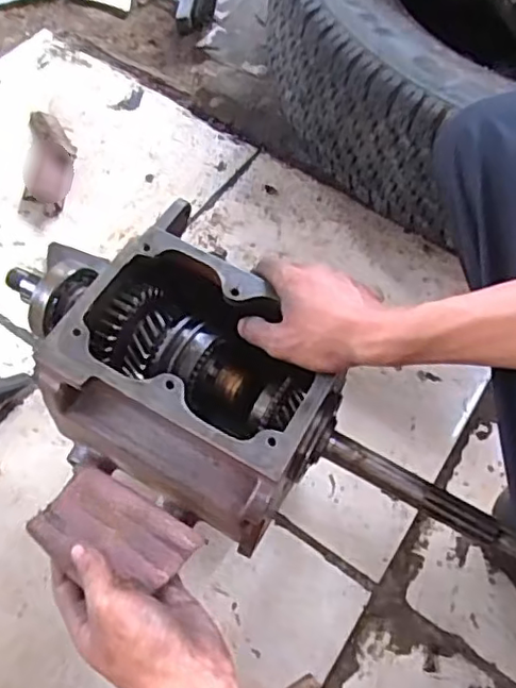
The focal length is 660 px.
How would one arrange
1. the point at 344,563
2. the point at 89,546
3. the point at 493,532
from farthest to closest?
the point at 344,563, the point at 493,532, the point at 89,546

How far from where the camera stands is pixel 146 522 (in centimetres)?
46.3

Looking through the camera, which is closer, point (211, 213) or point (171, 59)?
point (211, 213)

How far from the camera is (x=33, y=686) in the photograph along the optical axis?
575 mm

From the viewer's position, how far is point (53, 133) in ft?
2.740

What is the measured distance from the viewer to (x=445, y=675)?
24.19 inches

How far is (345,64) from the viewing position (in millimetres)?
708

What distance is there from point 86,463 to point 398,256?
46.6 cm

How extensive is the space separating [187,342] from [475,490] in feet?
1.174

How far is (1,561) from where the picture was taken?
61.6cm

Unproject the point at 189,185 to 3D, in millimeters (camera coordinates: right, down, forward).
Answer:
(-90, -209, 852)

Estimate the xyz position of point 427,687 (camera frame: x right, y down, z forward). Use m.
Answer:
(0.148, 0.300, 0.609)

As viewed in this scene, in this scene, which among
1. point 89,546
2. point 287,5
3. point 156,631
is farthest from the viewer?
point 287,5

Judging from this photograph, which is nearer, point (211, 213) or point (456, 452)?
point (456, 452)

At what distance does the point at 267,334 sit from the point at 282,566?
10.37 inches

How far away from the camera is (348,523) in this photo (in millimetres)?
665

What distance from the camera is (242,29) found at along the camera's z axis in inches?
38.68

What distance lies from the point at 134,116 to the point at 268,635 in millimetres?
667

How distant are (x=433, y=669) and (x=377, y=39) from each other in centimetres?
62.4

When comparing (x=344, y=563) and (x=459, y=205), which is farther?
(x=344, y=563)

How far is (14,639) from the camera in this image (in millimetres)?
588

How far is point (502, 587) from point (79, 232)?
59.8 centimetres

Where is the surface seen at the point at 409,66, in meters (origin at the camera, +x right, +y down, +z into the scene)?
(0.159, -0.293, 0.681)
